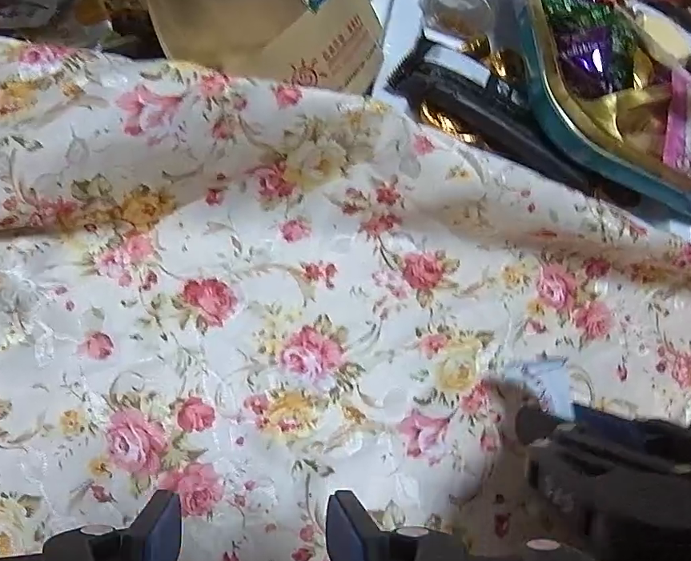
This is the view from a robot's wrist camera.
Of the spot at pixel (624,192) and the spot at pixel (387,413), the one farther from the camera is the spot at pixel (624,192).
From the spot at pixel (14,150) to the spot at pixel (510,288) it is 25.5 centimeters.
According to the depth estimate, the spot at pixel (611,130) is 30.2 centimeters from the camera.
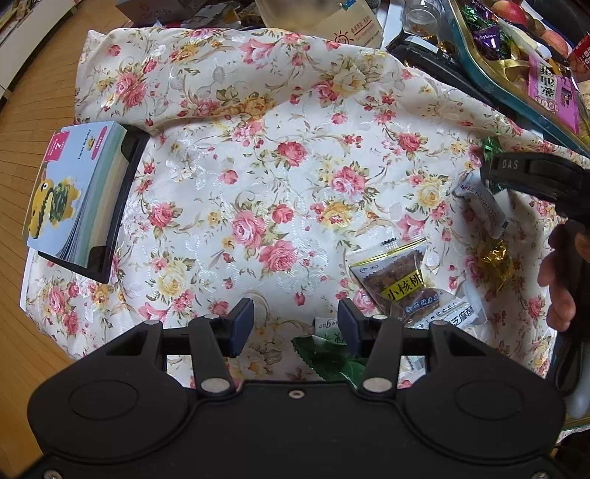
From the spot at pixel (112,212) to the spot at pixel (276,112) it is 17.7 centimeters.
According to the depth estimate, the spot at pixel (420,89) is 19.6 centimeters from the camera.
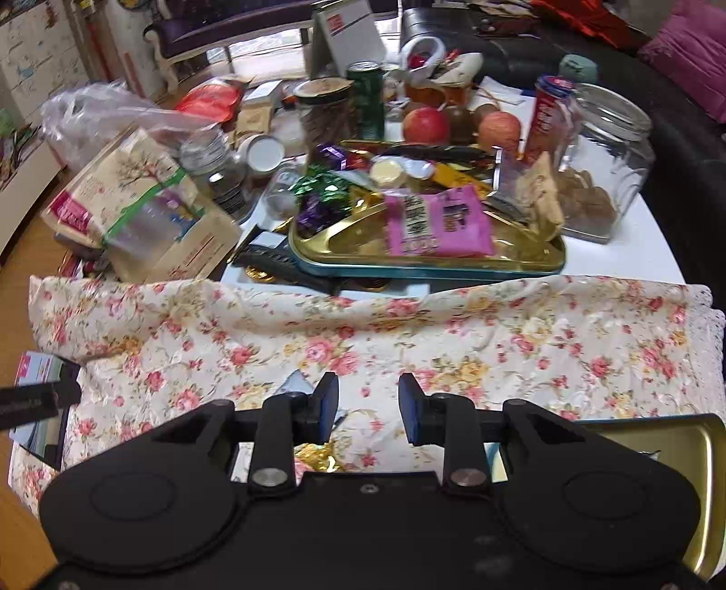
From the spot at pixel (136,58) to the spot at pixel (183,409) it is 239.3 centimeters.
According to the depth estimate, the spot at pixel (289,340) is 32.8 centimeters from the camera.
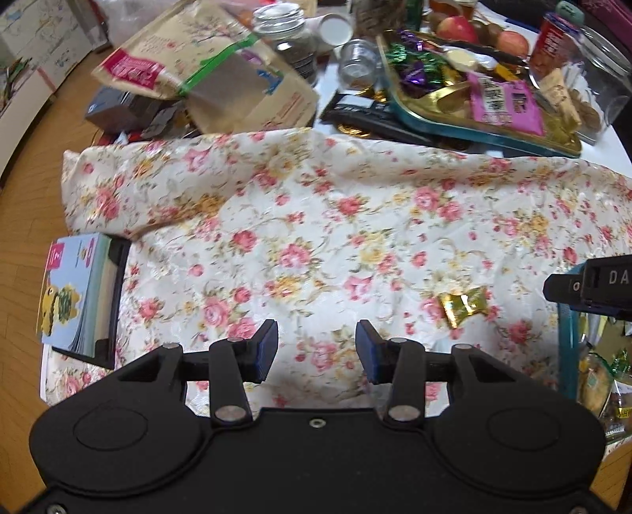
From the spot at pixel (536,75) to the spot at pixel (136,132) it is 58.6 centimeters.
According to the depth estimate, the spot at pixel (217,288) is 26.8 centimeters from the camera.
